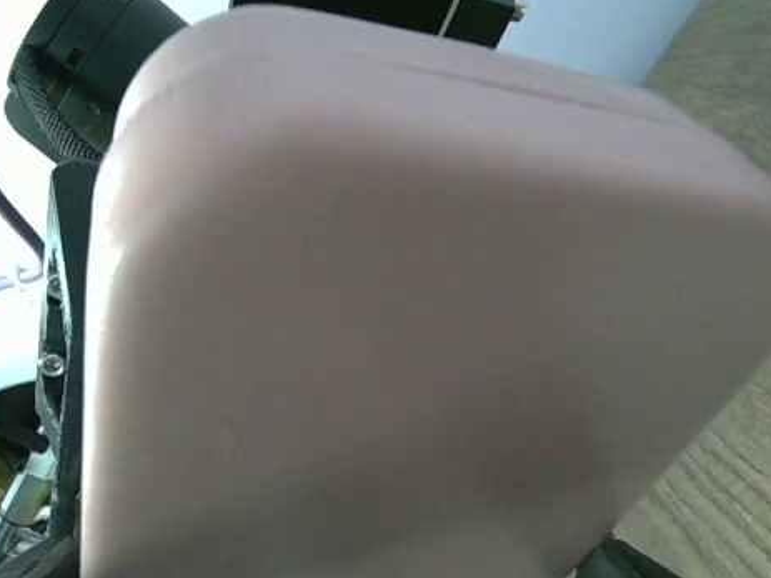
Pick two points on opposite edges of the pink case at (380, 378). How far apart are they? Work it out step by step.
Actual span ≈ 6.3 cm
Edges: (87, 372), (738, 387)
Apparent span = √((738 - 87)² + (387 - 372)²) = 651 px
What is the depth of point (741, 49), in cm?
52.3
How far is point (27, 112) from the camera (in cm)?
23.2
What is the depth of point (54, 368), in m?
0.154
